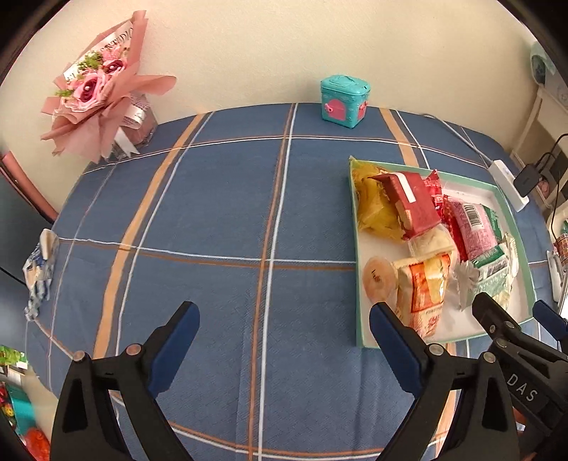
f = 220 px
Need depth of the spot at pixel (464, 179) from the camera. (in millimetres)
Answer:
roughly 245 millimetres
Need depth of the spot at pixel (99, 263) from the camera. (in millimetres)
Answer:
roughly 261 millimetres
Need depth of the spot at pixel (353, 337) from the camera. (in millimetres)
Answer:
roughly 193 millimetres
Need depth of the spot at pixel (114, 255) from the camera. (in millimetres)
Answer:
roughly 266 millimetres
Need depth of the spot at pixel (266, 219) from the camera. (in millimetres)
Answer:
roughly 269 millimetres
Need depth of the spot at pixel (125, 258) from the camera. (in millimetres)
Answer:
roughly 262 millimetres
